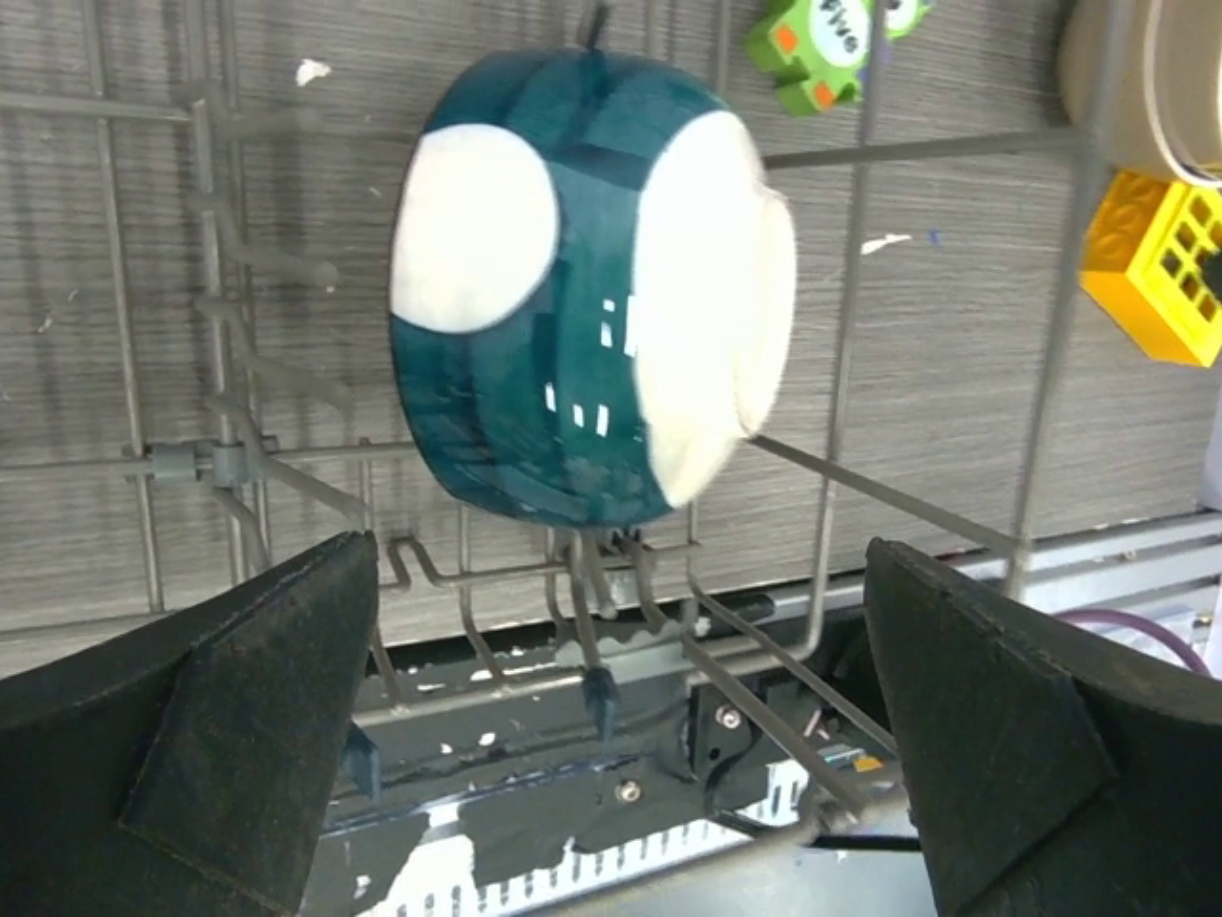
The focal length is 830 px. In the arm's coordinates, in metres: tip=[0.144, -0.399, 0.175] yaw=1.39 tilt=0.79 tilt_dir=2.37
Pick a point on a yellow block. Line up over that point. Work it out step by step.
Yellow block: at (1169, 268)
Spot straight below the gripper: (536, 509)
Gap right in the image ≈ 0.366 m
Gap up in the image ≈ 0.049 m
Image right, in the arm's axes = (cos(yaw), sin(yaw)) = (cos(1.39), sin(1.39)) = (0.180, 0.984)
Image up, in the arm's axes = (-sin(yaw), cos(yaw)) = (-0.984, 0.180)
Move = gap right × image right + gap up × image up = 0.366 × (0.180, 0.984) + 0.049 × (-0.984, 0.180) = (0.018, 0.369) m
New position = tip + move = (0.144, -0.399) + (0.018, 0.369) = (0.162, -0.030) m
Length of the move = √(0.018² + 0.369²) = 0.369 m
Lined up already (within 0.02 m)? 0.369 ≥ 0.02, so no
